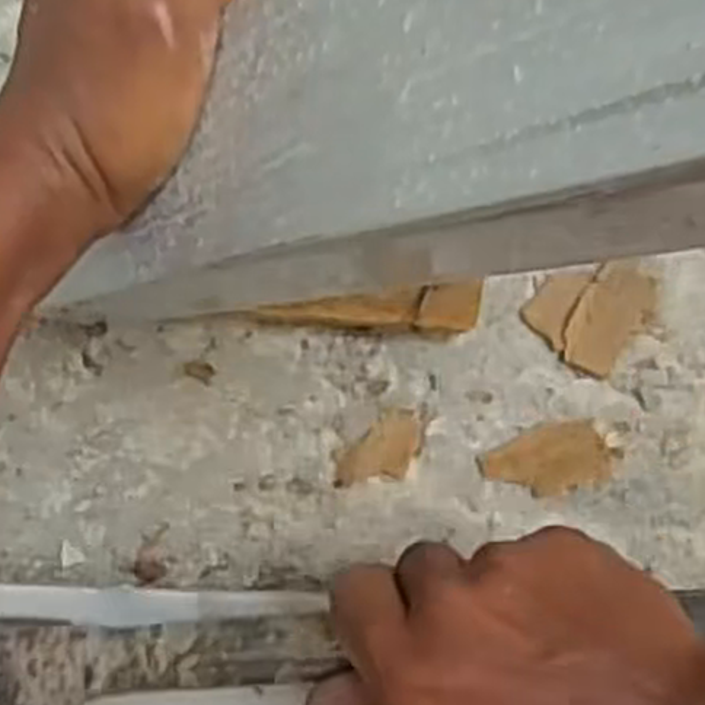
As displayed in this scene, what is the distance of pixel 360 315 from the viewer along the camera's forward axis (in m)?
0.452

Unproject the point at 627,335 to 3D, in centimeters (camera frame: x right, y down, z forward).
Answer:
(11.3, -0.6, 47.7)

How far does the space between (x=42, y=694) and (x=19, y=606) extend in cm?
6.8

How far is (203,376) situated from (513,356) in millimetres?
126

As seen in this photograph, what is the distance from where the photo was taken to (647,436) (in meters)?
0.477

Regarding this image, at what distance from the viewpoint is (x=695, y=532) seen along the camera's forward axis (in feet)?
1.563

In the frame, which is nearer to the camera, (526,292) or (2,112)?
(2,112)

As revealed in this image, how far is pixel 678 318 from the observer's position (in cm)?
48.0

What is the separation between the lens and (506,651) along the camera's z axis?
31.6cm

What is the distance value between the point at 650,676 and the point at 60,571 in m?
0.250

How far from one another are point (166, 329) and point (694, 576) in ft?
0.786

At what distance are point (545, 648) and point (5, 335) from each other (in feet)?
0.550

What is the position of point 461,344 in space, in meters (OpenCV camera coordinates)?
(0.044, -0.003, 0.477)

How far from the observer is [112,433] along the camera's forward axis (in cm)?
46.9

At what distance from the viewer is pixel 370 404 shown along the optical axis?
475 millimetres

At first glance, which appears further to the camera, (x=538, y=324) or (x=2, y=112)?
(x=538, y=324)

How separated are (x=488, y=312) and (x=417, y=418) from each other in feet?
0.172

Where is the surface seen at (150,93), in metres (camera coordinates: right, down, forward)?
(-0.051, -0.065, 0.302)

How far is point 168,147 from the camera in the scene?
1.017ft

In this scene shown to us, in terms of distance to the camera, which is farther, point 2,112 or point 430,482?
point 430,482

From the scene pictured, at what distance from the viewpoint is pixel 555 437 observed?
472mm
